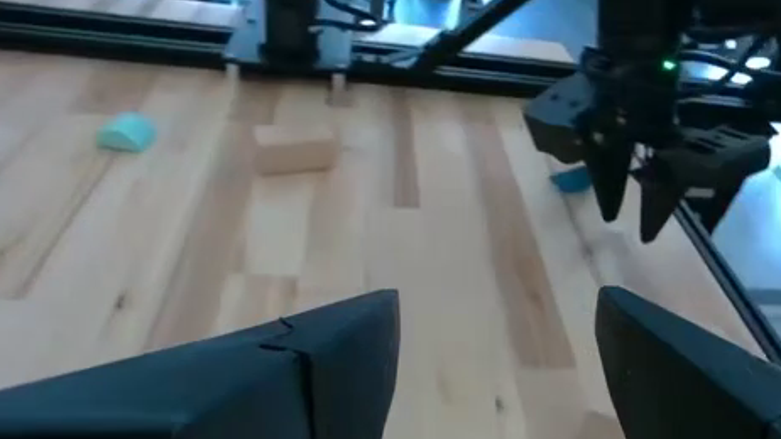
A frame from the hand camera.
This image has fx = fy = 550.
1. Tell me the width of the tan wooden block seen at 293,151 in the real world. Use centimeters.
4.0
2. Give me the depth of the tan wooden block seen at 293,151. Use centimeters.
44.8
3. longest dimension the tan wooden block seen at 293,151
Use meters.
0.065
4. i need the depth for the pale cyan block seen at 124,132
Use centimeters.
44.0
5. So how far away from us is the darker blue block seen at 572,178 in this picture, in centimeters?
49.9
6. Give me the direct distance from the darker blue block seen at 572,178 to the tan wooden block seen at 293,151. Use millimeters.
246
